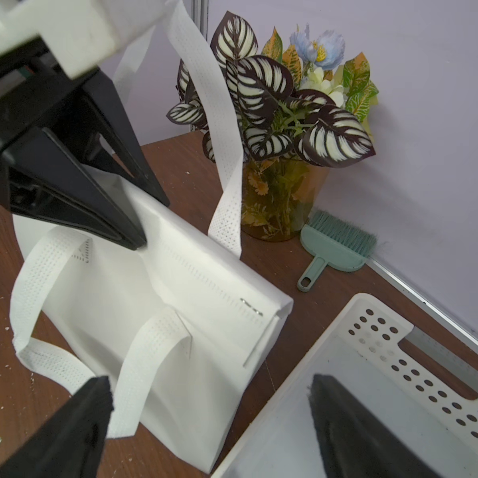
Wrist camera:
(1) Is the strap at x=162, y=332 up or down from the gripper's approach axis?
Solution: Down
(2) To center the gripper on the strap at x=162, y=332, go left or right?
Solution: Left
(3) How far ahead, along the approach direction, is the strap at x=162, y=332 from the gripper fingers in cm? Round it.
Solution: Roughly 6 cm
